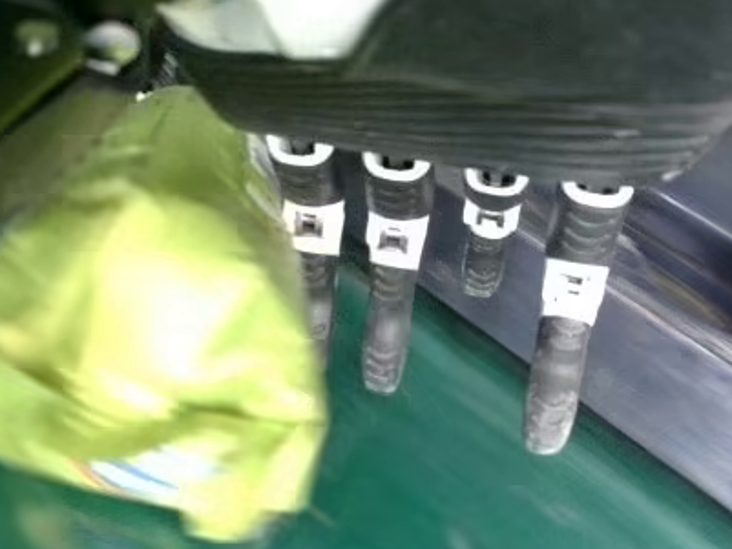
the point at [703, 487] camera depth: 17.7 cm
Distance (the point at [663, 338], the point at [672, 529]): 5.7 cm
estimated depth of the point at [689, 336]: 18.2 cm
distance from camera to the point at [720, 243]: 46.1 cm
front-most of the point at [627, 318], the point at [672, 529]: The point at [672, 529]
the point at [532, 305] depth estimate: 21.1 cm
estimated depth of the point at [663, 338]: 18.6 cm
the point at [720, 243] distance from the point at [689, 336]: 33.1 cm
